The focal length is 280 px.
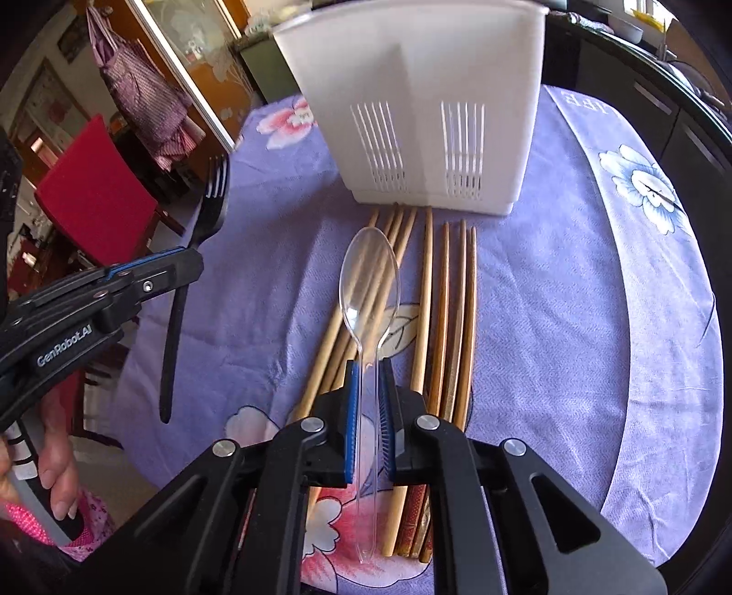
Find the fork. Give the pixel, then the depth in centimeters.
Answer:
(213,202), 14.3 centimeters

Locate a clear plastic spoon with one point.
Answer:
(368, 275)

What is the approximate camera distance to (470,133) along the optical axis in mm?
132

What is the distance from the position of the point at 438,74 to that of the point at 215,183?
13.8cm

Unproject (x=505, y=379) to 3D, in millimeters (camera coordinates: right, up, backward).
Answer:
(83, -46, -147)

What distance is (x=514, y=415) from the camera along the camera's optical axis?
0.14 metres

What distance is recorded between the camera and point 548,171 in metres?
0.20

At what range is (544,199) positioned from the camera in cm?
18.8

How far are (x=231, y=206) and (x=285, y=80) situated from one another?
1.48 meters

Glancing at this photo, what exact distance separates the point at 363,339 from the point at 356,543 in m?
0.13

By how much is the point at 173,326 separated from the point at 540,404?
0.22 meters

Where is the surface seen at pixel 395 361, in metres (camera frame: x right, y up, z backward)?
(0.020, -0.036, -0.169)

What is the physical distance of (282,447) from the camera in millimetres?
64

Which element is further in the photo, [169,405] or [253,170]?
[253,170]

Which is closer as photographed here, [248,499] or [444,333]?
[248,499]

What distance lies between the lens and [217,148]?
3.335 ft

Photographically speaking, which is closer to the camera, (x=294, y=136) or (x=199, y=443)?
(x=199, y=443)

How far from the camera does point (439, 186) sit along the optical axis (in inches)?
7.15

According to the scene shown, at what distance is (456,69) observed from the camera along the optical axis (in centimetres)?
9.6

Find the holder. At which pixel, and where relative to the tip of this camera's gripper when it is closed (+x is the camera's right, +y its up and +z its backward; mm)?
[426, 105], offset (33, 143, 6)
